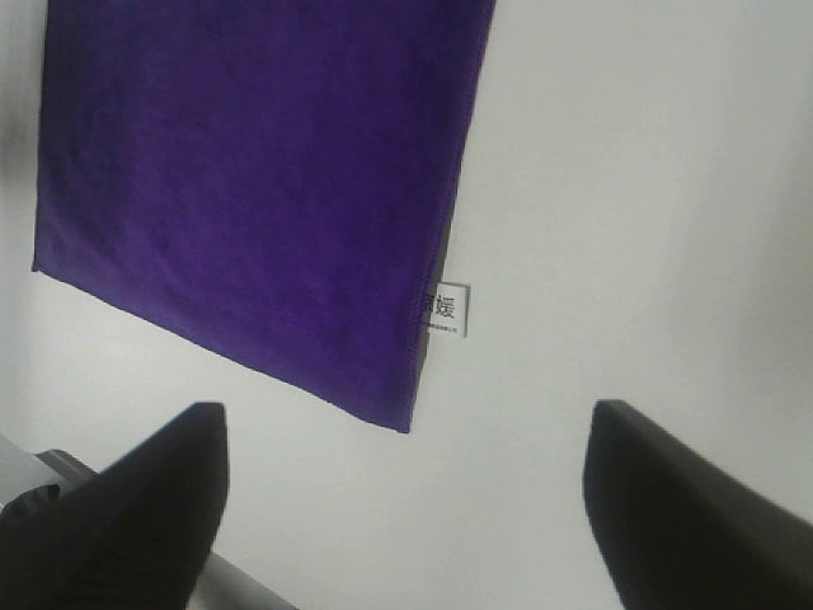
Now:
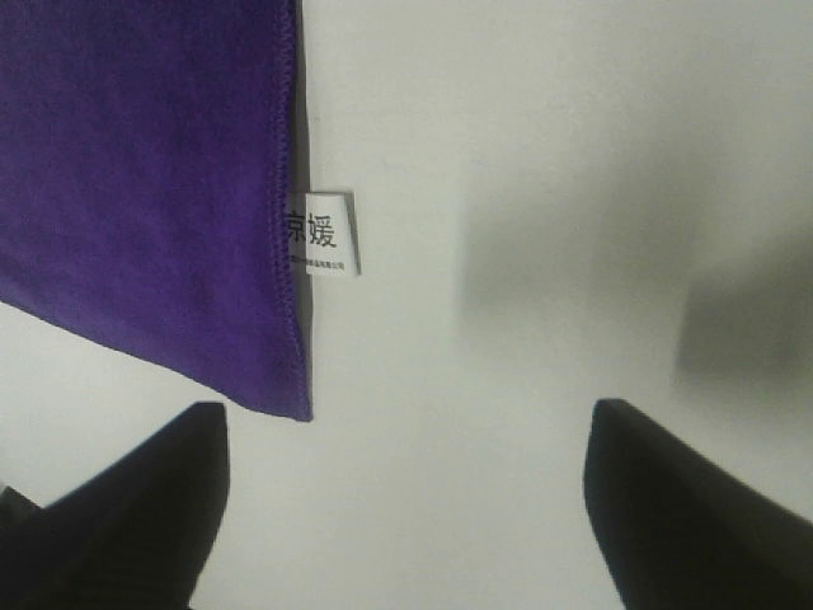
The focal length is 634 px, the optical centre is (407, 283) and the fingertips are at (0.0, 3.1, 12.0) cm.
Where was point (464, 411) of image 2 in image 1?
[520, 431]
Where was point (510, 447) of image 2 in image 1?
[547, 458]
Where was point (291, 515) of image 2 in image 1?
[375, 502]
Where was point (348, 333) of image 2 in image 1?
[449, 374]
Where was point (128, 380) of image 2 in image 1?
[263, 394]
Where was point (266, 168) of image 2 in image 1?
[417, 264]
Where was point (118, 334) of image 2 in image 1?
[264, 360]
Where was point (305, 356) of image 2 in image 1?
[414, 387]
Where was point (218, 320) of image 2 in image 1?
[353, 357]
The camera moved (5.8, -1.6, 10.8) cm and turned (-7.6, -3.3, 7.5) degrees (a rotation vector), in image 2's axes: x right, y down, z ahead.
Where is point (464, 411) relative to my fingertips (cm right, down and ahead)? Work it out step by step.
Match in image 1: (520, 431)
Lens distortion: small
Corrected for the turn = (520, 431) rotated by (7.6, 3.3, -7.5) degrees = (568, 328)
Shift in x = 568 - 464 = 104 px
Pixels from centre = 568 - 407 = 161 px
Depth = (focal length * move right - pixels from centre * move ahead) / shift = (634 * 5.8 - 161 * 10.8) / 104 = (3677.2 - 1738.8) / 104 = 1938.4 / 104 = 18.6 cm
Right of the camera = (x - centre x) * depth / focal length = (464 - 407) * 18.6 / 634 = 1.7 cm
Down from the camera = (y - centre y) * depth / focal length = (411 - 283) * 18.6 / 634 = 3.8 cm
Offset = (right, down, depth) - fingertips = (1.7, 3.8, 18.6) - (0.0, 3.1, 12.0) = (1.7, 0.7, 6.6) cm
Would closing now pinch that exact spot? no
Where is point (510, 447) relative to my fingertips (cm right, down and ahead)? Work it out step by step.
Match in image 1: (547, 458)
Lens distortion: small
Corrected for the turn = (547, 458) rotated by (7.6, 3.3, -7.5) degrees = (598, 351)
Shift in y = 351 - 447 = -96 px
Pixels from centre = 351 - 283 = 68 px
Depth = (focal length * move down - pixels from centre * move ahead) / shift = (634 * (-1.6) - 68 * 10.8) / (-96) = (-1014.4 - 734.4) / (-96) = -1748.8 / (-96) = 18.2 cm
Right of the camera = (x - centre x) * depth / focal length = (510 - 407) * 18.2 / 634 = 3.0 cm
Down from the camera = (y - centre y) * depth / focal length = (447 - 283) * 18.2 / 634 = 4.7 cm
Offset = (right, down, depth) - fingertips = (3.0, 4.7, 18.2) - (0.0, 3.1, 12.0) = (3.0, 1.6, 6.2) cm
Would closing now pinch that exact spot? no
